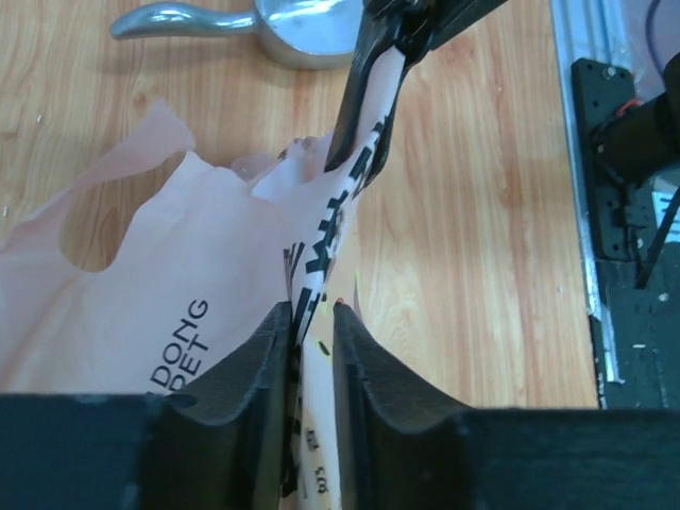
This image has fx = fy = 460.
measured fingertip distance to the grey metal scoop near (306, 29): 29.1 cm
